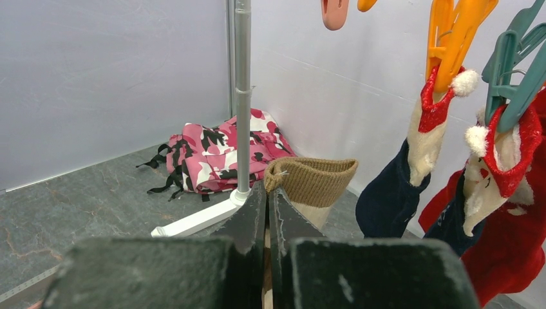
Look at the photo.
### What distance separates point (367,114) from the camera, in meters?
0.587 meters

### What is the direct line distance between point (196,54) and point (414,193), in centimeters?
75.2 centimeters

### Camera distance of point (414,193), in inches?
8.4 inches

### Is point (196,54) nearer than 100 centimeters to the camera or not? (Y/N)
Y

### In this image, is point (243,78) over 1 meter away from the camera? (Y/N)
N

